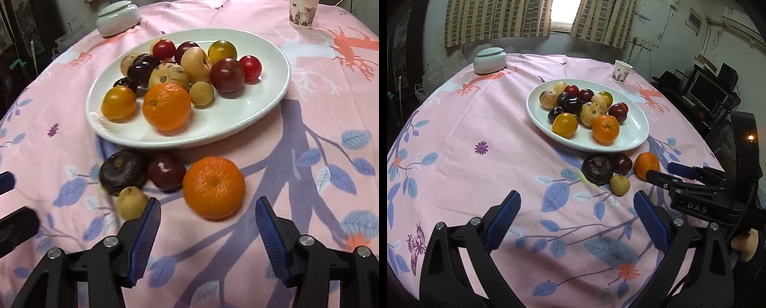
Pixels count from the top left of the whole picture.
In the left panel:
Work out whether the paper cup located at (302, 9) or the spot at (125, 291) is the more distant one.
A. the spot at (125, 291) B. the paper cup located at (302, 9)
B

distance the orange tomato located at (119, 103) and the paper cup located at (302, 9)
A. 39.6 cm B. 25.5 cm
A

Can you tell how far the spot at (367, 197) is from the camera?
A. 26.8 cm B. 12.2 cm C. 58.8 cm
B

